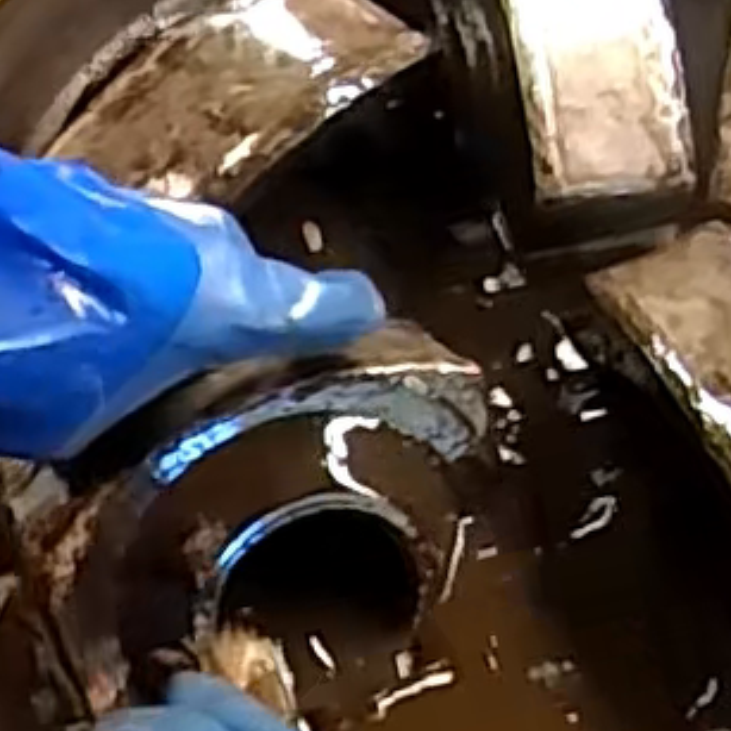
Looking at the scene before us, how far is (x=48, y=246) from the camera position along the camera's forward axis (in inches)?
13.58

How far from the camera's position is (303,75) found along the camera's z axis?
47.7cm

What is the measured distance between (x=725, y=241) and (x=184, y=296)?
209 mm

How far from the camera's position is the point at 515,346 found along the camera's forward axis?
1.669 ft

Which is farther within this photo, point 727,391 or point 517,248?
point 517,248

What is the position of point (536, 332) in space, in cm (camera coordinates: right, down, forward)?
(6.3, -1.2, 50.9)

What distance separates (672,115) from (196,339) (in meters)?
0.210

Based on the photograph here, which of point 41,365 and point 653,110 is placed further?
point 653,110

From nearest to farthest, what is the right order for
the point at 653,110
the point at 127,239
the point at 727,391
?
the point at 127,239, the point at 727,391, the point at 653,110

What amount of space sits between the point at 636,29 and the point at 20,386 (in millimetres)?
260

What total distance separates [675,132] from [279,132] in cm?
14.2

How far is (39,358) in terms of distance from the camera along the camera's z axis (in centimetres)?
36.7

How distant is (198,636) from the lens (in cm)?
43.1

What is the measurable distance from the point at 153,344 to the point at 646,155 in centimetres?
20.8

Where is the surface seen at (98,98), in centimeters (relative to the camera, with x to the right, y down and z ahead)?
(-9.0, -9.0, 46.7)

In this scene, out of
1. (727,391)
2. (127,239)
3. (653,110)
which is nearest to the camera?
(127,239)

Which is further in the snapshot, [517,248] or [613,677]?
[517,248]

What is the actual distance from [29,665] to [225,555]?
8.4cm

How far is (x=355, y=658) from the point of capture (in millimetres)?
464

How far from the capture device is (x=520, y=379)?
507mm

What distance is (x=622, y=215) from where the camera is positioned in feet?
1.688

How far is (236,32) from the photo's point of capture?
0.475 meters

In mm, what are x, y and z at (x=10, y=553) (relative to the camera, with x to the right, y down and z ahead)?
(-120, 64, 464)
